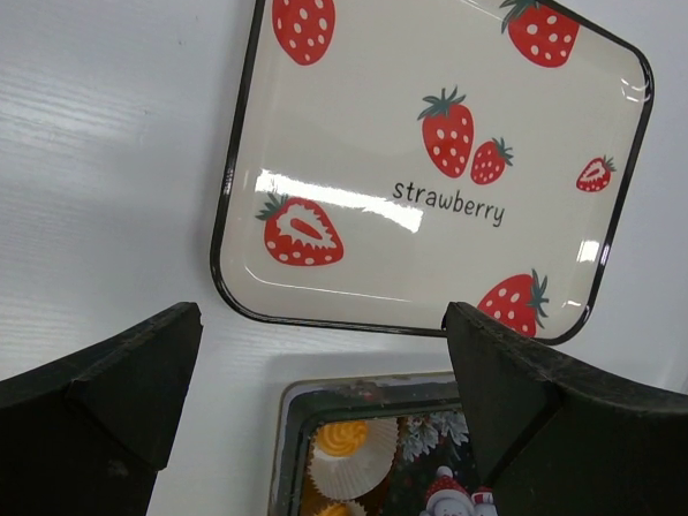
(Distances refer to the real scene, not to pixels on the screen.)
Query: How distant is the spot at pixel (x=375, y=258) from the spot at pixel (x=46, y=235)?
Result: 20.7 cm
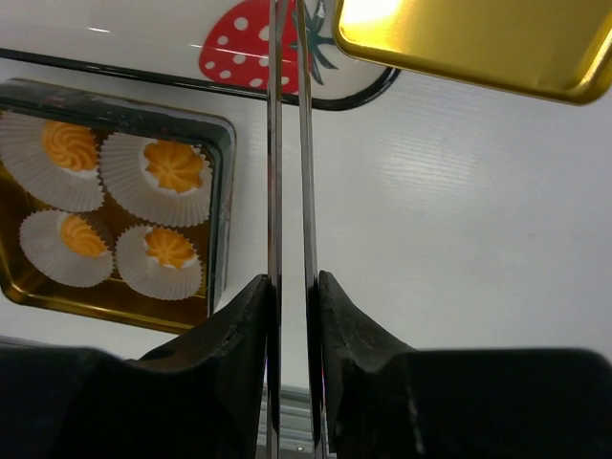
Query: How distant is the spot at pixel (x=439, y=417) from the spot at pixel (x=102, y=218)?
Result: 30.9 cm
